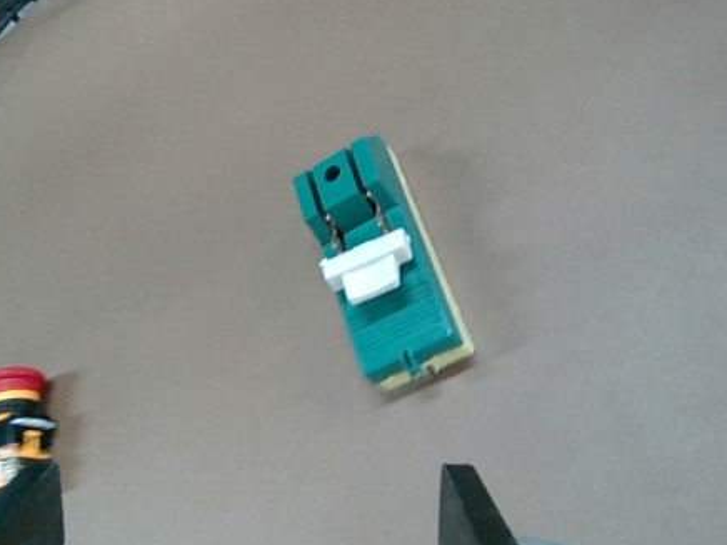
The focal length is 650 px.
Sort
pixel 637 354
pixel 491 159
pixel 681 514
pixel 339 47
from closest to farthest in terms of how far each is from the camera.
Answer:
pixel 681 514 < pixel 637 354 < pixel 491 159 < pixel 339 47

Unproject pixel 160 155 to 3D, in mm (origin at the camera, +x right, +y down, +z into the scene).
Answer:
(-142, -82, 440)

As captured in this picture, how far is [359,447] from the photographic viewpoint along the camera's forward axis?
293 millimetres

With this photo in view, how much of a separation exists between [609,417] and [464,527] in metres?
0.142

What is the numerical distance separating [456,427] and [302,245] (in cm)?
13.1

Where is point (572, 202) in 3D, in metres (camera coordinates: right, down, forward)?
(0.091, -0.031, 0.291)

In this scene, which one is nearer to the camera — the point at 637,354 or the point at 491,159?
the point at 637,354

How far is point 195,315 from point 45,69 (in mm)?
353

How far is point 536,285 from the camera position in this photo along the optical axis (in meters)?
0.284

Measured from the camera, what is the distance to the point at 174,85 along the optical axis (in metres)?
0.464

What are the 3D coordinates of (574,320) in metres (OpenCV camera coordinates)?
(0.085, 0.020, 0.272)

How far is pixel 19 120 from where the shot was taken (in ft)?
1.828

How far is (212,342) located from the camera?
1.166ft

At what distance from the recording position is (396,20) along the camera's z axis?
383 mm

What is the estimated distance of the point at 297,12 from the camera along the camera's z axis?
0.429 metres

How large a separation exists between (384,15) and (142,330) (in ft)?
0.789

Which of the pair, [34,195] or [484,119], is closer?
[484,119]

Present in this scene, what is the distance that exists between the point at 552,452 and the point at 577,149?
13.4cm

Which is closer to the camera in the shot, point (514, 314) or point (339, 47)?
point (514, 314)

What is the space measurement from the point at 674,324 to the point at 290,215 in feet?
0.653

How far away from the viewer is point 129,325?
15.40 inches

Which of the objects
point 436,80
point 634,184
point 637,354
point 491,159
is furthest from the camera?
point 436,80

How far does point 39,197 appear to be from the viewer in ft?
1.620
